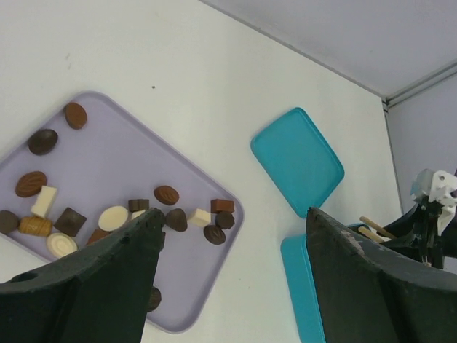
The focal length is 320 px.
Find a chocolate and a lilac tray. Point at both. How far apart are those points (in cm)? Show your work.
Chocolate: at (70, 222), depth ≈ 36.4 cm
Lilac tray: at (110, 160), depth ≈ 42.9 cm
Gap in the image plane ≈ 7.8 cm
Depth gap = 42.9 − 36.4 = 6.5 cm
Distance = √(gap in the image plane² + depth gap²) = √(7.8² + 6.5²) = 10.2 cm
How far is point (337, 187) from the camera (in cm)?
67.7
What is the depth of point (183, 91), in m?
0.54
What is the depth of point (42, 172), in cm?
36.9
